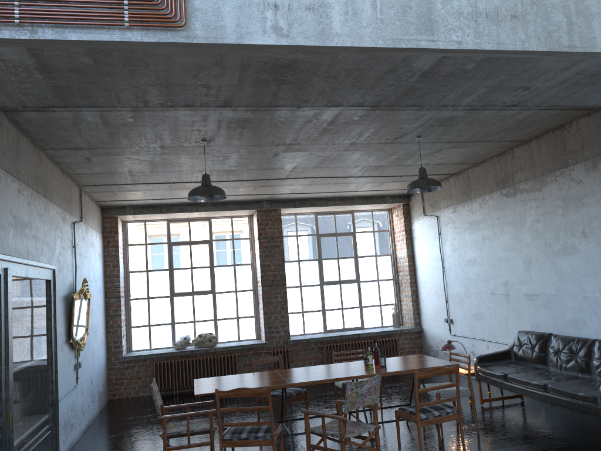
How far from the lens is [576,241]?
700 cm

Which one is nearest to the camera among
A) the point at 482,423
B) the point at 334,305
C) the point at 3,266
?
the point at 3,266

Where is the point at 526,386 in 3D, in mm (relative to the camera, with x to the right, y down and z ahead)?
(2856, 2031, 6587)

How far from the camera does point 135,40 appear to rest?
2.99 metres

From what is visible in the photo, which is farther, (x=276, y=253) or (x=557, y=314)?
(x=276, y=253)

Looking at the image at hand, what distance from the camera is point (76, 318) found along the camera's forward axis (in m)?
7.53

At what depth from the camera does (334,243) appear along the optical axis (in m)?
12.6

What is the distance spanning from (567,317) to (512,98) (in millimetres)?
4095

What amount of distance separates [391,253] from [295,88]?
369 inches

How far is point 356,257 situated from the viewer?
12614mm

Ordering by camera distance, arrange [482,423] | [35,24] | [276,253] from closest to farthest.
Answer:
1. [35,24]
2. [482,423]
3. [276,253]

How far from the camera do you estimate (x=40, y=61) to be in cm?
315

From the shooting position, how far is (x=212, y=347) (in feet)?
35.6

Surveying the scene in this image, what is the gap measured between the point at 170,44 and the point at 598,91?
363cm

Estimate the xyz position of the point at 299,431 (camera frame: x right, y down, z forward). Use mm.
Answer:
(-20, 2810, 7110)

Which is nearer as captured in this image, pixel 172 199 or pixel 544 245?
pixel 544 245

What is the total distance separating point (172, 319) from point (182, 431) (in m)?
6.03

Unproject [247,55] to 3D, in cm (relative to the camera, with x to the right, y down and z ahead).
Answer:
(-33, -107, 328)

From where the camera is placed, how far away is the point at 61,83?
3487 mm

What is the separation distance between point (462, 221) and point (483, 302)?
1.57m

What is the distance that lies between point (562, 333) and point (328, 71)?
5.74m

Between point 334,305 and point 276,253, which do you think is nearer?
point 276,253

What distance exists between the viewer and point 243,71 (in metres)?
3.52
